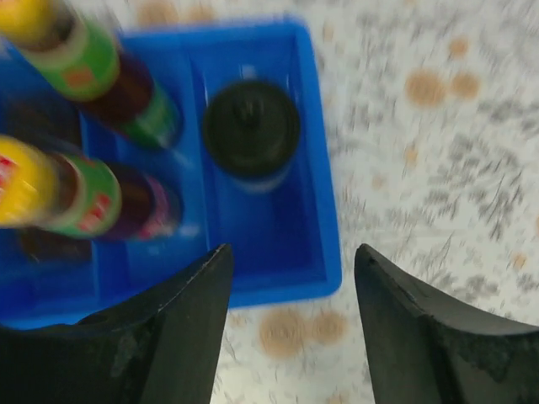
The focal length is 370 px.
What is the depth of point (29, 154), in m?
0.14
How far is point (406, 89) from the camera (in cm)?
34.9
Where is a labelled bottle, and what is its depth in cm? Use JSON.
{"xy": [66, 45], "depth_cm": 16.7}
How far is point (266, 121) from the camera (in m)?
0.22
